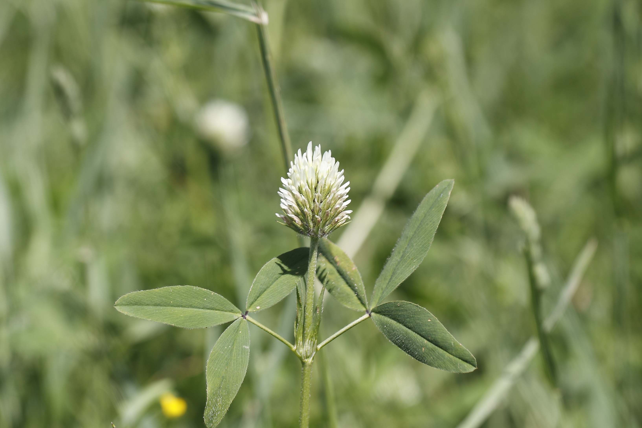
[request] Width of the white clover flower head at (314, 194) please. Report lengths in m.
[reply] 0.015
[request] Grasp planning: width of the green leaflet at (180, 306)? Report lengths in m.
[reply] 0.009
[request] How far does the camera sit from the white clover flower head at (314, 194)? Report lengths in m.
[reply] 0.175
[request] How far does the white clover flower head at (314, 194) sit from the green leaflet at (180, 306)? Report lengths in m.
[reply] 0.040
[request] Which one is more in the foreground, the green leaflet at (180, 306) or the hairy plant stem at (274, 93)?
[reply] green leaflet
